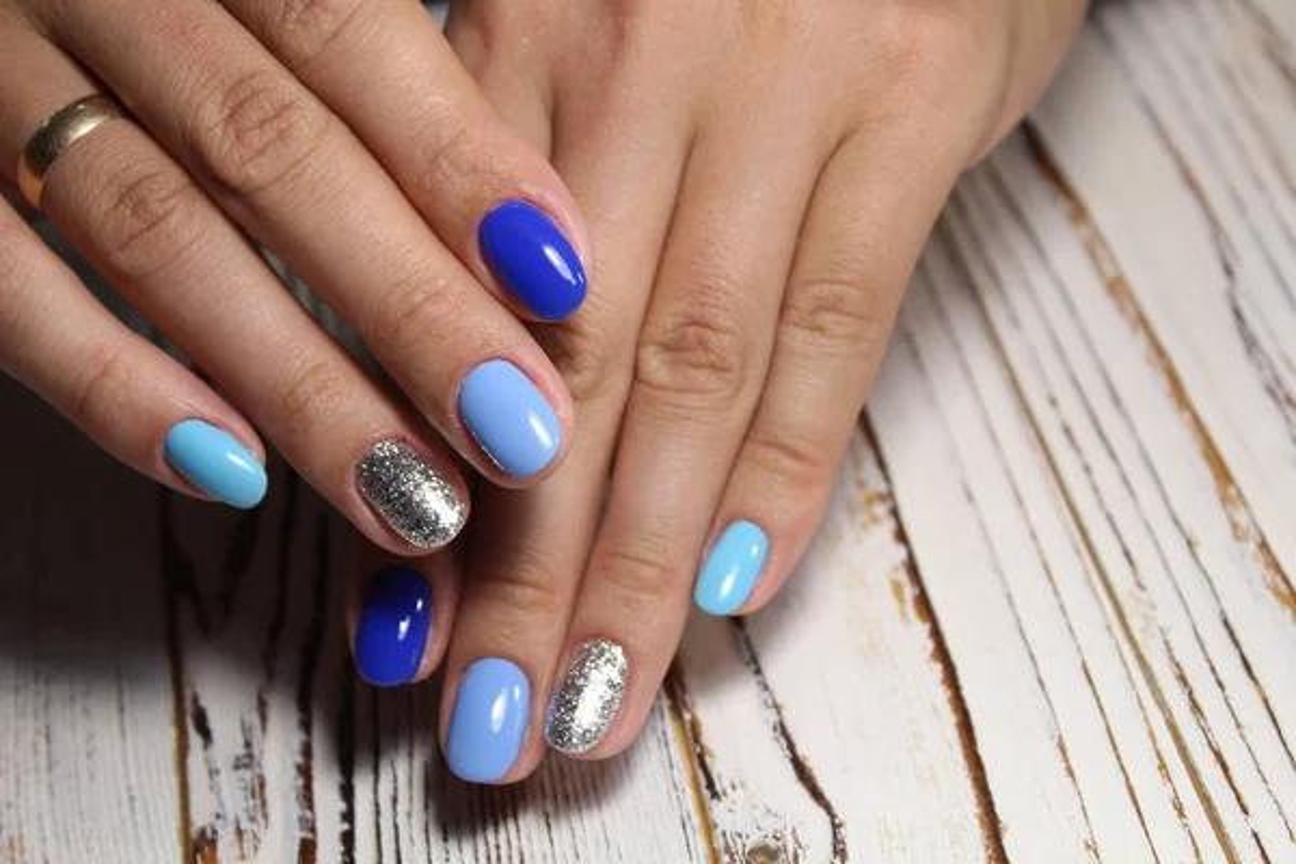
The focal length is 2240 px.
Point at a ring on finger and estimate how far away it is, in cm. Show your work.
Pixel: (61, 139)
Edge pixels: (18, 186), (106, 93)
Span in the image = √((106 - 18)² + (186 - 93)²) = 128 px
Real span ≈ 1.8 cm
Distance from the camera = focal length · real span / span in the image = 2240 · 1.8 / 128 = 31.5 cm
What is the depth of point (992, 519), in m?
0.348
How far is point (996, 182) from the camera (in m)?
0.404
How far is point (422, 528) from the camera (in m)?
0.302
